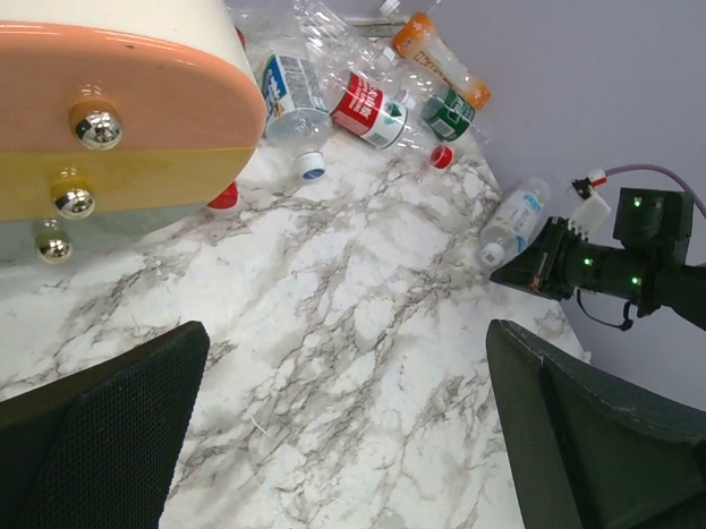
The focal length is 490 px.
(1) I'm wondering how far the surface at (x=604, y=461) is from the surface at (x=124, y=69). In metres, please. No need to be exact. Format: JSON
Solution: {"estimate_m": 0.23}
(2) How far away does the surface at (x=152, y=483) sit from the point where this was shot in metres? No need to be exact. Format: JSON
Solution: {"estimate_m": 0.11}
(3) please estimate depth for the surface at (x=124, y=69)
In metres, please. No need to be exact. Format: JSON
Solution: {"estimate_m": 0.22}
